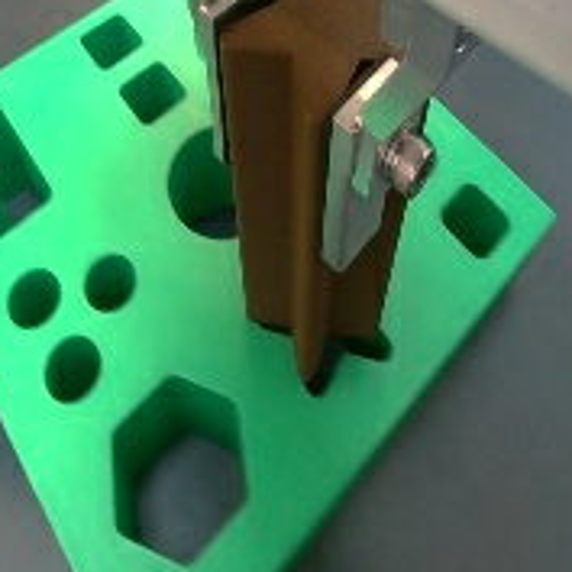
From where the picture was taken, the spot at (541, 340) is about 27 centimetres away.
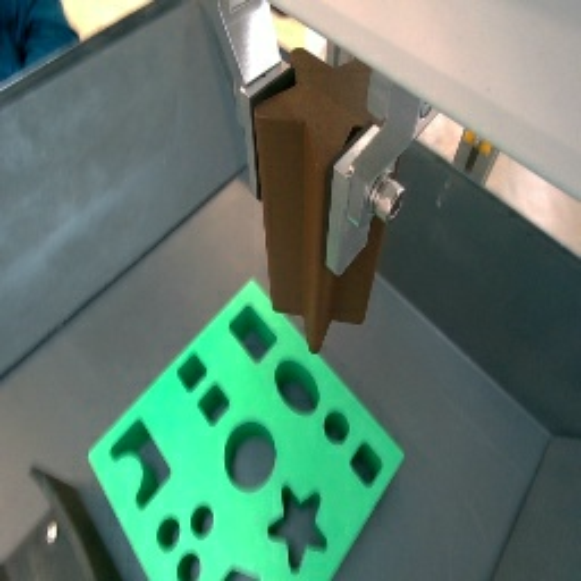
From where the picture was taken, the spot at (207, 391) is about 38 centimetres away.
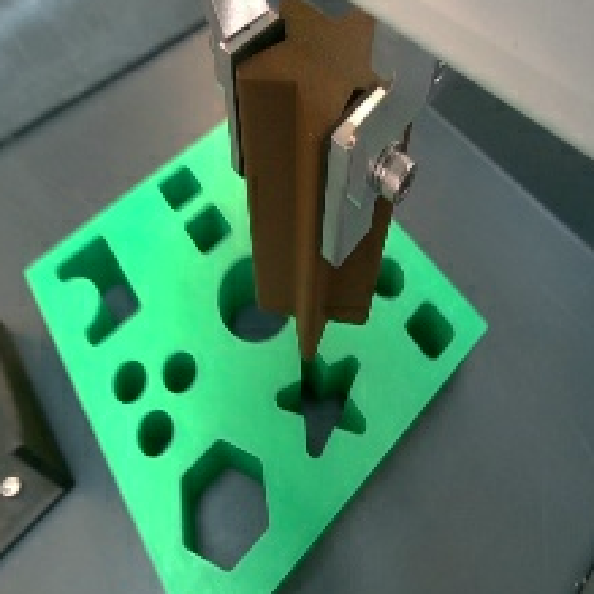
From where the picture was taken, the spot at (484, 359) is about 33 centimetres away.
